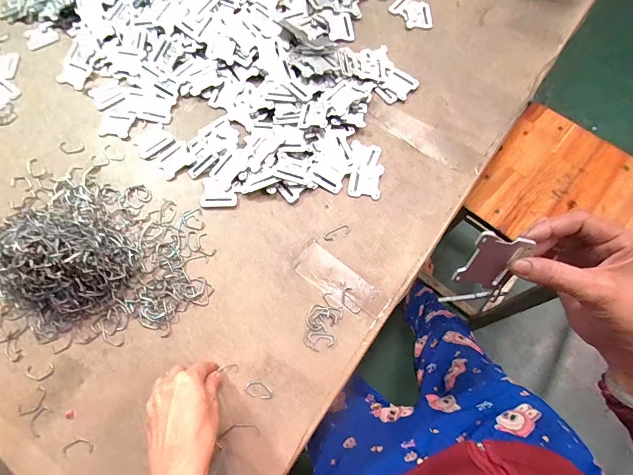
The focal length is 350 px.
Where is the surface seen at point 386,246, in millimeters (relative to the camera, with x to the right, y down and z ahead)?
(94, 13, 461)

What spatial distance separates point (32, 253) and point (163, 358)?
191 millimetres

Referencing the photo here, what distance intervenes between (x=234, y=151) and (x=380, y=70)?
262mm

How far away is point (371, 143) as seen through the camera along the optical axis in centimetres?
51.3

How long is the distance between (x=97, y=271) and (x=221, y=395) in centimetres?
21.2

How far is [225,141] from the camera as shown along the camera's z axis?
506 mm

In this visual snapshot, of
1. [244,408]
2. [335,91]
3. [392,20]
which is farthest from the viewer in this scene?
[392,20]

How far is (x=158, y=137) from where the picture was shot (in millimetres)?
527

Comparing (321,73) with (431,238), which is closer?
(431,238)

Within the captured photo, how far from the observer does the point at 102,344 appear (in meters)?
0.431

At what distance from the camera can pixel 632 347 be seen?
0.246 meters

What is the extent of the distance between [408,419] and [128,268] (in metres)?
0.452

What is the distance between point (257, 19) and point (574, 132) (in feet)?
2.036

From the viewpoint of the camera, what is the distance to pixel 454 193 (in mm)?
480

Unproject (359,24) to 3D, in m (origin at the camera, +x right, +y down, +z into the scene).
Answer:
(0.072, -0.358, 0.581)

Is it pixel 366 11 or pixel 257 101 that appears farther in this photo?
pixel 366 11

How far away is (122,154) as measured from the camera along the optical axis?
52.1cm

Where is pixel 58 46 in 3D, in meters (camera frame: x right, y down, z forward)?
(-0.438, -0.325, 0.589)

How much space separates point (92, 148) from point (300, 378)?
17.93 inches

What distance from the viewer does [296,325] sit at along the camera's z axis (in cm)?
43.1

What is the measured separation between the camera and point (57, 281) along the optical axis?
40.4 cm

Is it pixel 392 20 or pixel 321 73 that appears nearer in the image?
pixel 321 73

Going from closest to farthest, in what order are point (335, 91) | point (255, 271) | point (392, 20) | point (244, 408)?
point (244, 408), point (255, 271), point (335, 91), point (392, 20)
